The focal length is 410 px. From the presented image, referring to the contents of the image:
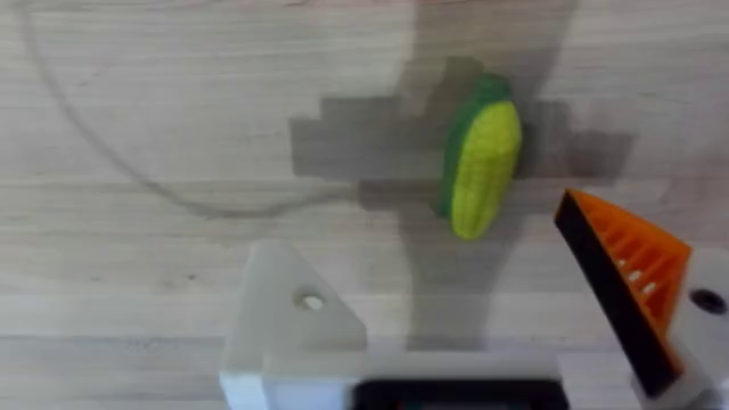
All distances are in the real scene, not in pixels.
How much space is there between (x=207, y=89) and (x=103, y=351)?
0.219 metres

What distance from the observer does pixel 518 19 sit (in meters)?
0.190

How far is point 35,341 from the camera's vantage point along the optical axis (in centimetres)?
30.1

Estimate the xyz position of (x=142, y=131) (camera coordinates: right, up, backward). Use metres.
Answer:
(-0.119, 0.042, -0.226)

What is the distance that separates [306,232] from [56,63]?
156mm

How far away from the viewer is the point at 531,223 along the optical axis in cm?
24.3

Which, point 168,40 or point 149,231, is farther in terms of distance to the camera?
point 149,231

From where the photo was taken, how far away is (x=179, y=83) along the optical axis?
0.703 feet

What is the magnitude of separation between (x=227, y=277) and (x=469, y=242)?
0.155 meters

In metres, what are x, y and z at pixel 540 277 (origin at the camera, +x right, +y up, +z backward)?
(0.113, -0.043, -0.261)

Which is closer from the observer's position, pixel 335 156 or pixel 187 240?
pixel 335 156

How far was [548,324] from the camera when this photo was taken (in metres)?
0.278

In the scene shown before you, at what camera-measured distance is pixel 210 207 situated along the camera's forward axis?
24.6 cm

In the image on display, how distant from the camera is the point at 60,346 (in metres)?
0.303

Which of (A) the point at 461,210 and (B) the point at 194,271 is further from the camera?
(B) the point at 194,271

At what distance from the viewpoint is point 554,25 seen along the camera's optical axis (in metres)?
0.191

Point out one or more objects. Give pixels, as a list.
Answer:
- bare white holder (289, 325)

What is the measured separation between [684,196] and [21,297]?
421mm
